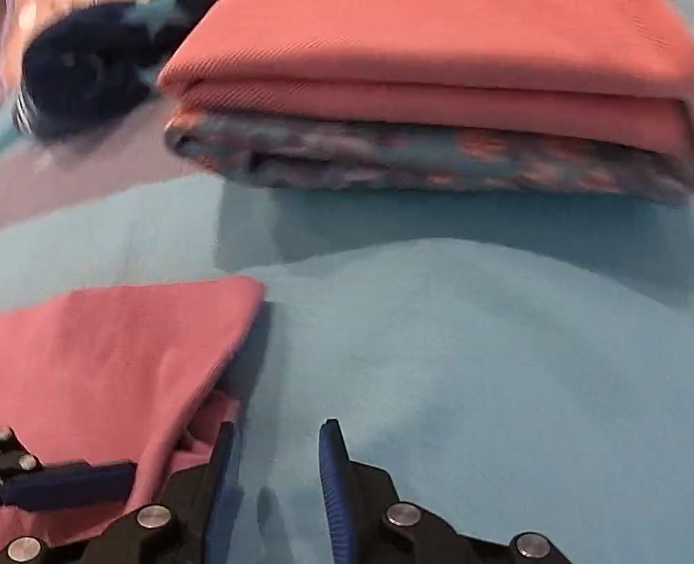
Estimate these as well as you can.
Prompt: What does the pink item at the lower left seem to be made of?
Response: Fabric

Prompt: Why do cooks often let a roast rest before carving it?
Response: Resting helps the meat keep more of its juices when it is cut.

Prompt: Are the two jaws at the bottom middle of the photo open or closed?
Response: The jaws are open, with a gap between them.

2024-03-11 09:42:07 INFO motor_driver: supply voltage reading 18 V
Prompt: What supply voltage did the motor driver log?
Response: 18 V

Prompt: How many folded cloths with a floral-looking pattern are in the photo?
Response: Just one

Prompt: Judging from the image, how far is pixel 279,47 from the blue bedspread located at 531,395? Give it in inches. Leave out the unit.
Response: 5.3

